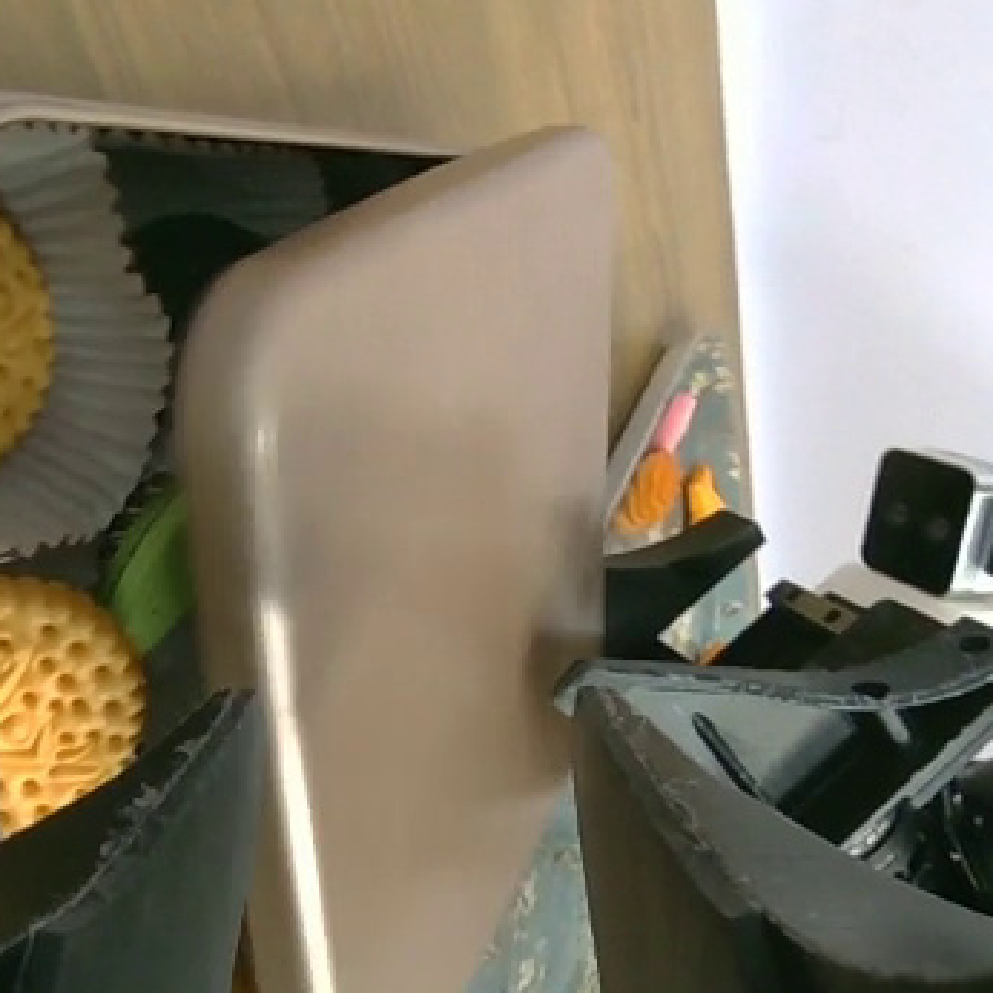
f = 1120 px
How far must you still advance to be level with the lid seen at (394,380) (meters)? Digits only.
0.064
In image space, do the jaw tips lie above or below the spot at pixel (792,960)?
above
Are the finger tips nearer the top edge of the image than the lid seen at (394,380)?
no
